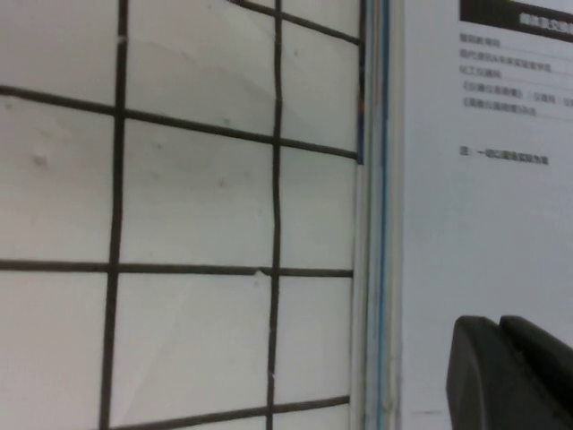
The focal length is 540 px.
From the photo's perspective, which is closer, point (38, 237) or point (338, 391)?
point (38, 237)

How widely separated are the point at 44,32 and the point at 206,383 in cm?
13.2

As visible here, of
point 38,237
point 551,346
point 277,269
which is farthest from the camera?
point 277,269

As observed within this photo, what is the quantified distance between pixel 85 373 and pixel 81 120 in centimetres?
8.3

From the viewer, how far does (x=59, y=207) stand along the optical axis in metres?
0.18

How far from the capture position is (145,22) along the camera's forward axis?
0.642 feet

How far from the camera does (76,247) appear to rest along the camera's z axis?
0.18 metres

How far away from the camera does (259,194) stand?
8.63 inches

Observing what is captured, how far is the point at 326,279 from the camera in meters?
0.24

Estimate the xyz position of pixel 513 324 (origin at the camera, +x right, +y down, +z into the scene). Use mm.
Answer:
(45, 20, 107)

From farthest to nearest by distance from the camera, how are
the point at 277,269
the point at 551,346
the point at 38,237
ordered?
the point at 277,269
the point at 38,237
the point at 551,346

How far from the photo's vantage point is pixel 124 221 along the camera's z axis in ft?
0.62

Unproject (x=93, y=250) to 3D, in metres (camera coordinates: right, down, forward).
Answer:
(-0.063, 0.009, 0.181)

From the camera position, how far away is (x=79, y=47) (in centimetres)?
18.2

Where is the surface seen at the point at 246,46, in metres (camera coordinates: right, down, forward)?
(-0.015, -0.071, 0.219)

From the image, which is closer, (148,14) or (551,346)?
(551,346)

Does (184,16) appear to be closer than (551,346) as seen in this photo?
No

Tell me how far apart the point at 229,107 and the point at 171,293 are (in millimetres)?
76

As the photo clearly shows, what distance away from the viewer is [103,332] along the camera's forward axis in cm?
18.2

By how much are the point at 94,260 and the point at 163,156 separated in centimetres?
4.5

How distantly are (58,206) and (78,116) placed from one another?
0.102ft

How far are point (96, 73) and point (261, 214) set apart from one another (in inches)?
3.15

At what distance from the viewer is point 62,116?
17.8cm
